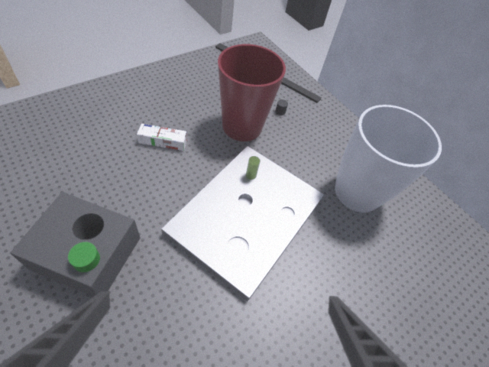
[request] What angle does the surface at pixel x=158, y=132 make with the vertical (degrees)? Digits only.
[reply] 90
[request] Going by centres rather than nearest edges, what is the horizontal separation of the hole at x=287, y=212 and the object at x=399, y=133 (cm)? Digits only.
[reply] 11.2
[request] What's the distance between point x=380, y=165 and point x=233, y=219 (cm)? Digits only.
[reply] 16.9
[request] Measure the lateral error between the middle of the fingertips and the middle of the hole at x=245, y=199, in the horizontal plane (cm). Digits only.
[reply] 17.7
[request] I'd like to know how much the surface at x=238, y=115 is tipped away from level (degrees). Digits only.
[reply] 83
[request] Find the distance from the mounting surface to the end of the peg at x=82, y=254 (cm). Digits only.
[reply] 1.4
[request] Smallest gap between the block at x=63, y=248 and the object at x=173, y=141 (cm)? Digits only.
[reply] 12.2
